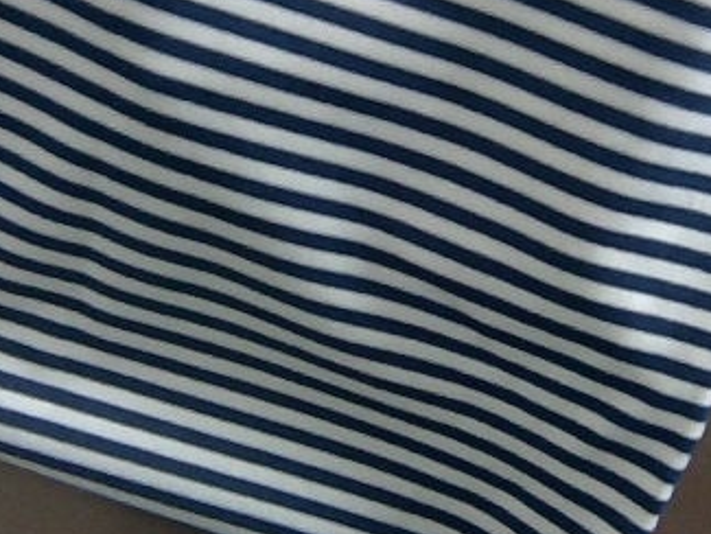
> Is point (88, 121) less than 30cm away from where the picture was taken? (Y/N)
Y.
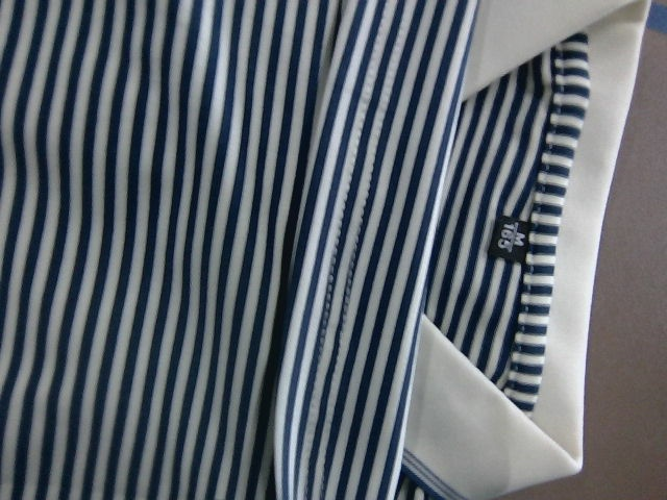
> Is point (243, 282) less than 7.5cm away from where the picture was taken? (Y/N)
N.
